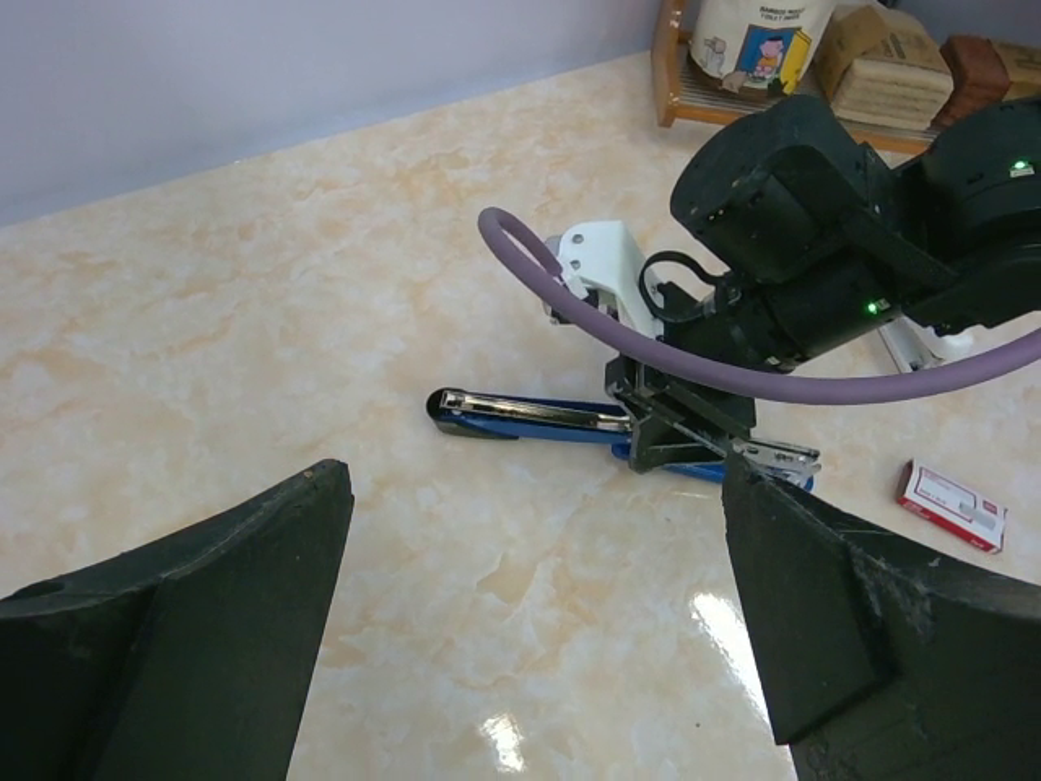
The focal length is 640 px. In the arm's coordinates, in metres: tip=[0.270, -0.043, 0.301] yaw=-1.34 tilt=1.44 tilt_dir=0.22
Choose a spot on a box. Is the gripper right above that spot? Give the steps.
Box: pixel (931, 495)
Spot straight below the gripper: (513, 670)
Error right in the picture ≈ 0.299 m
Error up in the picture ≈ 0.117 m
Picture right, in the arm's axes = (cos(yaw), sin(yaw)) = (cos(-1.34), sin(-1.34)) = (0.229, -0.973)
Picture up, in the arm's axes = (-sin(yaw), cos(yaw)) = (0.973, 0.229)
Move = error right × picture right + error up × picture up = 0.299 × (0.229, -0.973) + 0.117 × (0.973, 0.229) = (0.182, -0.264) m
Target = tip + move = (0.270, -0.043) + (0.182, -0.264) = (0.452, -0.307) m
Length of the move = √(0.182² + (-0.264)²) = 0.321 m
Lined up (within 0.02 m)? 0.321 ≥ 0.02, so no
